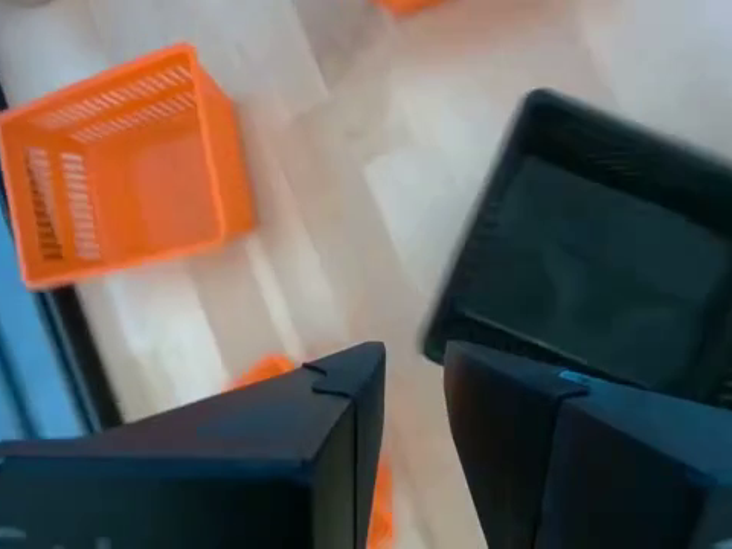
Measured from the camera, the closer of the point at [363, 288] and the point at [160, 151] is the point at [363, 288].
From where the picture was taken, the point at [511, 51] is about 30.5 cm away.
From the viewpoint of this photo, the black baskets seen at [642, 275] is 27.7 cm away.
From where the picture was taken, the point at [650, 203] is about 27.7 cm away.
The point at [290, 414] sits 5.2 cm from the camera.
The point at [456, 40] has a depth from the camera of 31.7 cm.
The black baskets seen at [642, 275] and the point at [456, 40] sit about 18.5 cm from each other.
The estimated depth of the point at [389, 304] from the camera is 33.2 cm.
